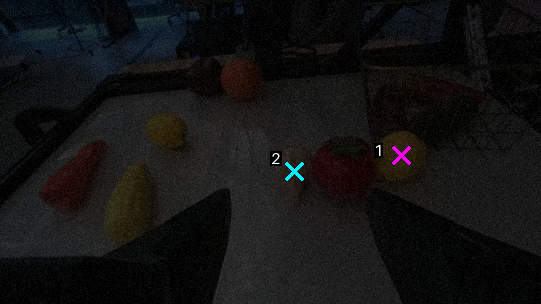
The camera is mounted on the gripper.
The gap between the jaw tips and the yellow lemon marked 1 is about 23 cm.
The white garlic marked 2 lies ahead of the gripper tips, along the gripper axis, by 19 cm.
